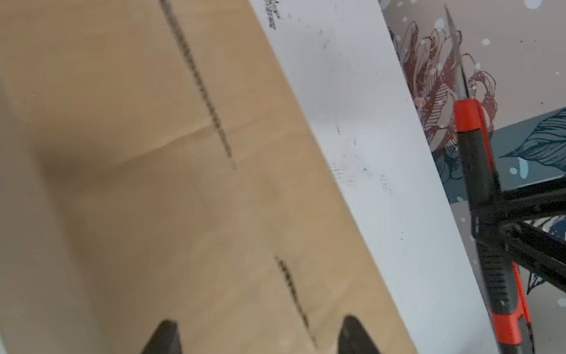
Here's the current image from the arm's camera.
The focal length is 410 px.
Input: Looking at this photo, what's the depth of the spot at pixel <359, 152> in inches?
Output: 21.2
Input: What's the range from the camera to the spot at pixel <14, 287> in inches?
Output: 7.4
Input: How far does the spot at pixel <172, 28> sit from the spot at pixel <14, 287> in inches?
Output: 5.2
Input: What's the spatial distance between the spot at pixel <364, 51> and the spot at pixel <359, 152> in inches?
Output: 6.6
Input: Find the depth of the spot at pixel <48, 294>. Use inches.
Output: 6.2
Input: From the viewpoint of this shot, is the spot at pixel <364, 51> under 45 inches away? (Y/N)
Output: Y.
